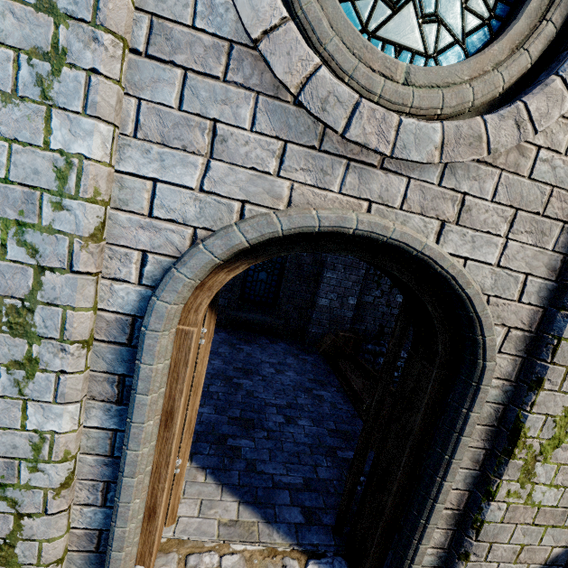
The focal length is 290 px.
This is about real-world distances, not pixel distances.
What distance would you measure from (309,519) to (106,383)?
99.3 inches

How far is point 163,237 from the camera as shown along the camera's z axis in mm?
1586

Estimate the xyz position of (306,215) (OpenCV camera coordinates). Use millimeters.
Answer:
(119, -361, 1526)

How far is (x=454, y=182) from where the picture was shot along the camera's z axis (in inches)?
68.0

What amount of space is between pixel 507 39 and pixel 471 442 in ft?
8.74

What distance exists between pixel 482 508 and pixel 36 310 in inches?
128

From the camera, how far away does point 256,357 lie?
247 inches

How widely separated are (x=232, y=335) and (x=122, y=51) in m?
6.29

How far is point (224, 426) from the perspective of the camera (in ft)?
12.9

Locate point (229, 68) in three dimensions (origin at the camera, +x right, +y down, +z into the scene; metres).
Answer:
(-0.27, -1.09, 1.46)

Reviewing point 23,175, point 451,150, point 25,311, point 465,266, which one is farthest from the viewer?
point 465,266

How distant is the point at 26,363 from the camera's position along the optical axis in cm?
152

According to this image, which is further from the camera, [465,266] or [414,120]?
[465,266]

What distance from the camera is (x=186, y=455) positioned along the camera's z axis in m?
2.43

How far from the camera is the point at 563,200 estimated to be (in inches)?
72.3

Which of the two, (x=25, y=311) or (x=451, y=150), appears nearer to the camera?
(x=25, y=311)

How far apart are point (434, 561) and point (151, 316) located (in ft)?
9.69

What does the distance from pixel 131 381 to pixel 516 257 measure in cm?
255

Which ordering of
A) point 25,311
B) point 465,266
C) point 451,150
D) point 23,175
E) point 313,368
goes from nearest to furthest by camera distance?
point 23,175, point 25,311, point 451,150, point 465,266, point 313,368

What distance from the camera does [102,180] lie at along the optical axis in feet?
4.66

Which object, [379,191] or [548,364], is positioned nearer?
[379,191]

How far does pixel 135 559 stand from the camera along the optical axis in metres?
1.96

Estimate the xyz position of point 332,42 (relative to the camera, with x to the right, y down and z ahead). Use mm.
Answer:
(264, -1306, 1573)
